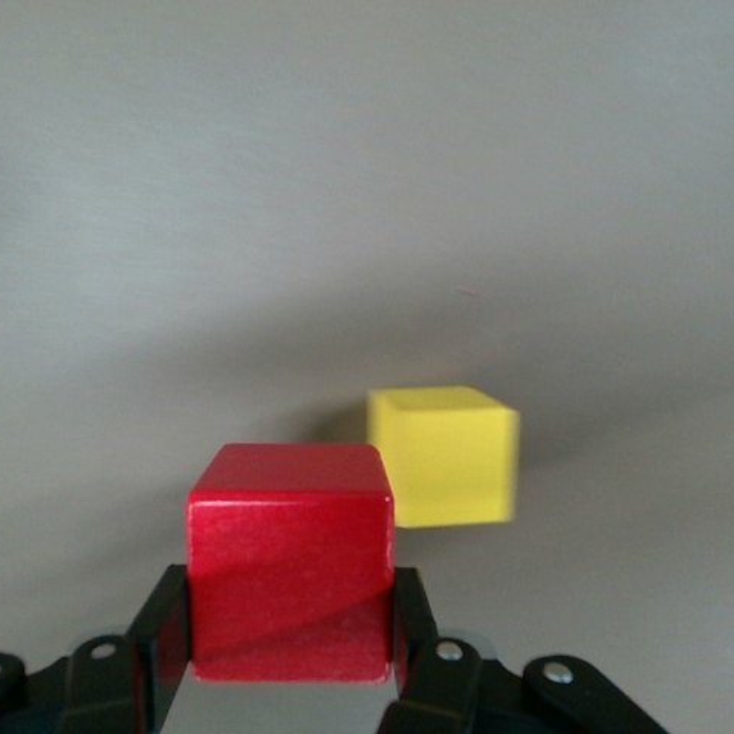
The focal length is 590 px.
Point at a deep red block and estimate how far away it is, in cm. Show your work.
Location: (289, 558)
Opposite edges: (187, 563), (393, 563)
Apparent size = 393 - 187 = 206 px
Physical size ≈ 5.1 cm
Distance = focal length · physical size / apparent size = 590 · 5.1 / 206 = 14.6 cm
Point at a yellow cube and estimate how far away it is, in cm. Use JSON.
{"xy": [442, 453], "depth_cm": 22.7}
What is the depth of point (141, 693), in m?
0.112
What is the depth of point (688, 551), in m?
0.322
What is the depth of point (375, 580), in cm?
14.7
